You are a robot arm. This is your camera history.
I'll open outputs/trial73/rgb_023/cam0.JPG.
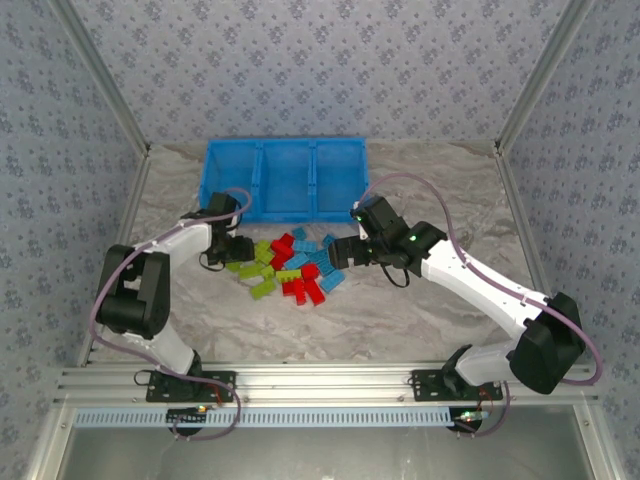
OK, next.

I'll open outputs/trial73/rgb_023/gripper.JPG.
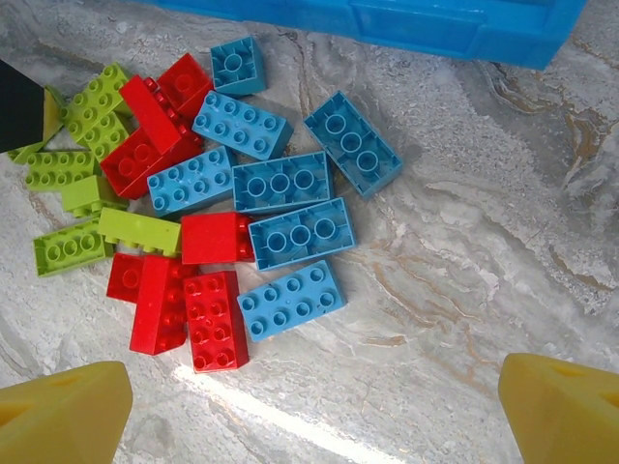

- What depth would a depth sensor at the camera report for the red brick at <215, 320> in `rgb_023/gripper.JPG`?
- 9.8 inches
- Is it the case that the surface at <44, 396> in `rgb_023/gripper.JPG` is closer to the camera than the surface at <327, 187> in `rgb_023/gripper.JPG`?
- Yes
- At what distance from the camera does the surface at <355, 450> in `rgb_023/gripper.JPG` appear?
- 9.3 inches
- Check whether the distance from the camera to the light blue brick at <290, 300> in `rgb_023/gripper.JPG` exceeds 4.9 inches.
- Yes
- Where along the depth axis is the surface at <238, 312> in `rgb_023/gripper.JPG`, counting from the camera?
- 10.2 inches
